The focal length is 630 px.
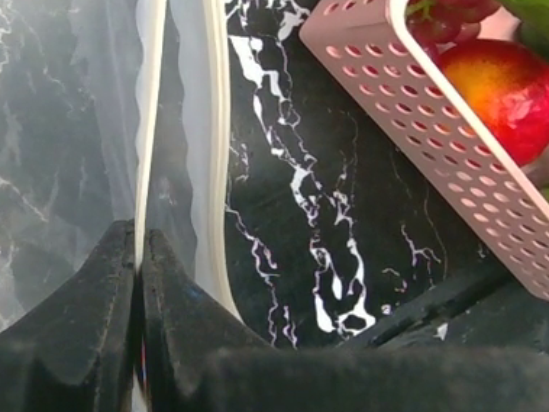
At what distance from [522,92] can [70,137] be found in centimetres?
22.6

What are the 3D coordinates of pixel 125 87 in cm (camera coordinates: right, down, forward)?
(-7.2, -5.7, 29.3)

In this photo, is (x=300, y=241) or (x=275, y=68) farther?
(x=300, y=241)

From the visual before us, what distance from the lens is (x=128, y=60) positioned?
0.956 ft

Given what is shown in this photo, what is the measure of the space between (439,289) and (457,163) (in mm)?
107

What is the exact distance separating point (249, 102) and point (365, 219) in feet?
0.351

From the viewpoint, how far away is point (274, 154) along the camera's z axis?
0.349 metres

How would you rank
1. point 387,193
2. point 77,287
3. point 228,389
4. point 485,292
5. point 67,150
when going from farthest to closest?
point 485,292 → point 387,193 → point 67,150 → point 77,287 → point 228,389

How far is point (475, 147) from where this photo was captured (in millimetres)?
328

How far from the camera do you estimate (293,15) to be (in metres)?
0.342

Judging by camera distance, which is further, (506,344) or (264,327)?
(506,344)

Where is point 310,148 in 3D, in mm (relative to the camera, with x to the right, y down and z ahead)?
(19, -32, 362)

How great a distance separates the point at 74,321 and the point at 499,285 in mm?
424

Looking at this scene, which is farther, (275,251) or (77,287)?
(275,251)

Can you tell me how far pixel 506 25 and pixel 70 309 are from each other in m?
0.351

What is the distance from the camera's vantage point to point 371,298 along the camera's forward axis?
40.4 cm

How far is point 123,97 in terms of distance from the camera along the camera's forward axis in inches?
11.54

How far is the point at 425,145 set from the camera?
365 millimetres

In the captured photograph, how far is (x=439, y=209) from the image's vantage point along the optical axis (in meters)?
0.425

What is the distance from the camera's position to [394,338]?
42.1 cm

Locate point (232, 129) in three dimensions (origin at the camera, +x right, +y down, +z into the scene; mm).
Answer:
(-23, -40, 332)

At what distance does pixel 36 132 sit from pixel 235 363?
0.265 metres

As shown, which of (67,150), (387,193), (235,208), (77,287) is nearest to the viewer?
(77,287)
